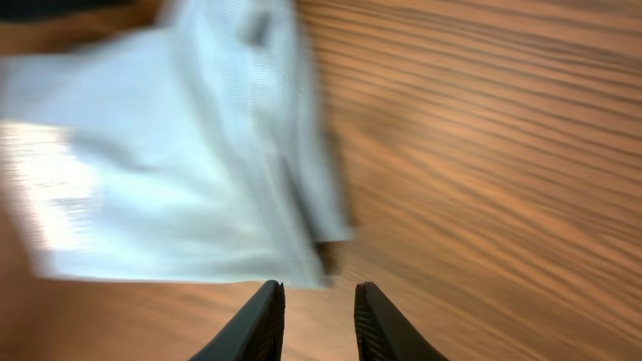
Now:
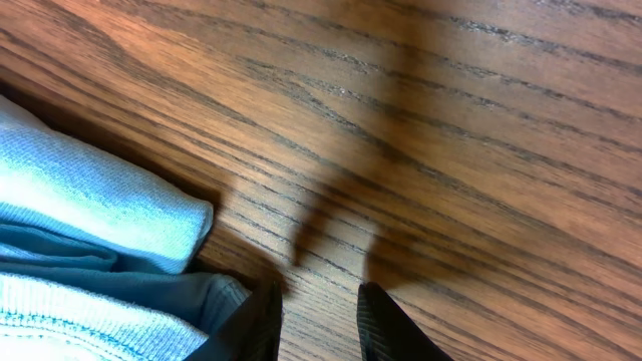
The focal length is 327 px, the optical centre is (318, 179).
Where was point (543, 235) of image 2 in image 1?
[477, 199]
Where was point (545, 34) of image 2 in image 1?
[469, 123]
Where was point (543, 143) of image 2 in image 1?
[473, 161]
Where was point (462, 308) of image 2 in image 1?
[447, 237]
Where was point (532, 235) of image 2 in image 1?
[473, 199]
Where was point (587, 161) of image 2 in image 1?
[489, 168]
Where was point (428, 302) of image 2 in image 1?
[432, 235]
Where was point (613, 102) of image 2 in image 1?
[494, 147]
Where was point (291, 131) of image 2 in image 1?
[375, 154]
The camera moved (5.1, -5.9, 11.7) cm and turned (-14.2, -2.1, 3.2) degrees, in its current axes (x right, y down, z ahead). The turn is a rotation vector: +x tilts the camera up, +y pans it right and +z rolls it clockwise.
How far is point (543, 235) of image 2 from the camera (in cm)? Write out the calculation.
Same point in image 1: (477, 199)
Lens distortion: small
Without the rotation = (477, 199) rotated by (14.2, 2.1, -3.2) degrees = (494, 107)
Parallax in y = 107 - 235 = -128 px
Pixels from centre = 107 - 179 = -72 px
Depth = (focal length × move down - pixels from centre × move ahead) / parallax = (327 × (-5.9) - (-72) × 11.7) / (-128) = (-1929.3 - (-842.4)) / (-128) = -1086.9 / (-128) = 8.5 cm
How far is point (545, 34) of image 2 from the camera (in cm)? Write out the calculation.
Same point in image 1: (469, 123)
Lens distortion: small
Without the rotation = (469, 123) rotated by (14.2, 2.1, -3.2) degrees = (491, 22)
Parallax in x = 491 - 545 = -54 px
Pixels from centre = 491 - 318 = 173 px
Depth = (focal length × move right - pixels from centre × move ahead) / parallax = (327 × 5.1 - 173 × 11.7) / (-54) = (1667.7 - 2024.1) / (-54) = -356.4 / (-54) = 6.6 cm
